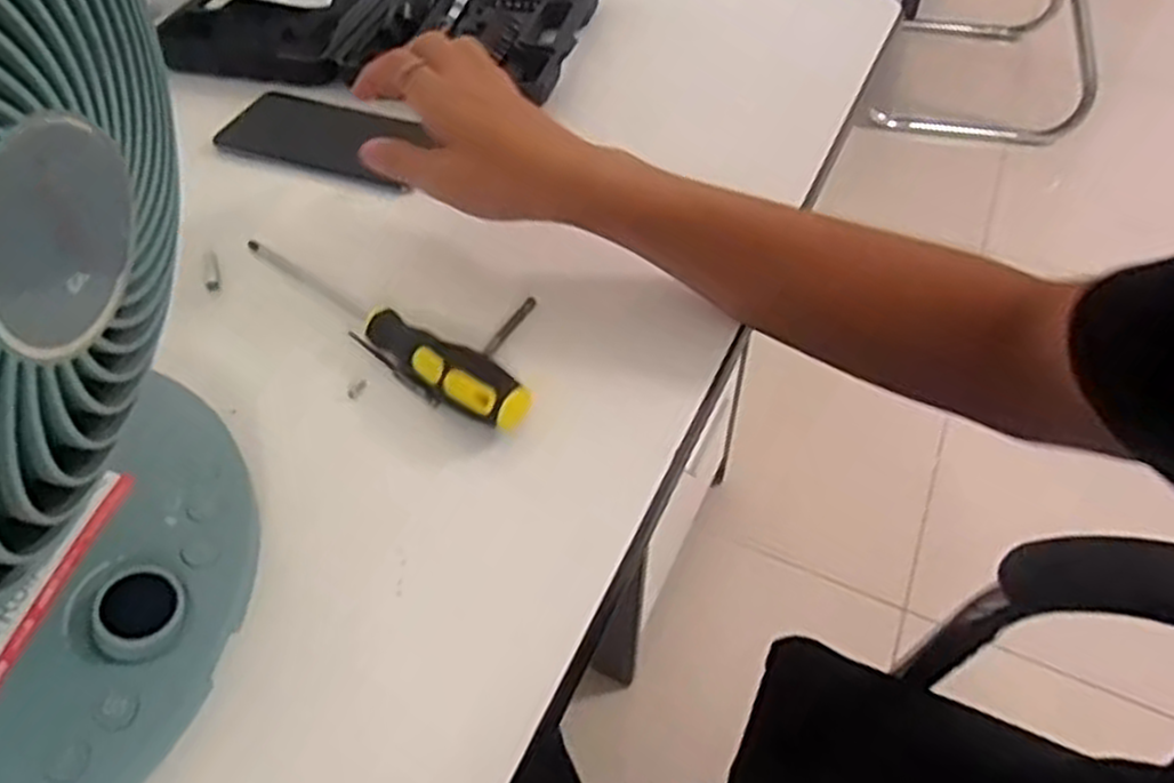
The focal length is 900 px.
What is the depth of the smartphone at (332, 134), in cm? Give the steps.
Edge pixels: (246, 106), (422, 144)
Real span across the view ≈ 12.6 cm
Span in the image = √((422 − 246)² + (144 − 106)²) = 180 px
Distance from the camera = focal length × real span ÷ span in the image = 900 × 12.6 ÷ 180 = 63.0 cm
